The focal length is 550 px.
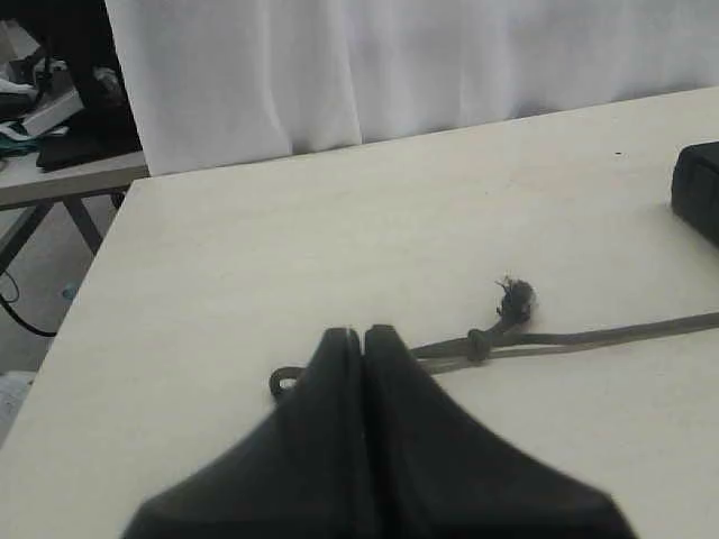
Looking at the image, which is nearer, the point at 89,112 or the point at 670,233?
the point at 670,233

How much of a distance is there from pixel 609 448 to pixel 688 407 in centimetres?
5.6

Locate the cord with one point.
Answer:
(584, 332)

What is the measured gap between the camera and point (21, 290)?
1419mm

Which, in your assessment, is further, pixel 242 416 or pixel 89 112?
pixel 89 112

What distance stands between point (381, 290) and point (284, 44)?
33.3cm

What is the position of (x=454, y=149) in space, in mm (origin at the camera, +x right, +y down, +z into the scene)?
(113, -110, 643)

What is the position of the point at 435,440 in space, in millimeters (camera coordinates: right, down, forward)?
(10, 25, 71)

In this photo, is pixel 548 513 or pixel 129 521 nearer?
pixel 548 513

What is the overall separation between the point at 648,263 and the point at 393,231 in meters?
0.208

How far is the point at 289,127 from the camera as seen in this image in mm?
672

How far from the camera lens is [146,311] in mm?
453

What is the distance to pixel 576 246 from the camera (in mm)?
455

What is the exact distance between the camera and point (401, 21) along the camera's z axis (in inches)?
24.42

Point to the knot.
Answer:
(478, 343)

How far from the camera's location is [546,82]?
2.237ft

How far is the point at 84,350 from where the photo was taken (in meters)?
0.421

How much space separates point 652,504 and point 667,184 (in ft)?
1.115

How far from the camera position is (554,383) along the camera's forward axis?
0.340m
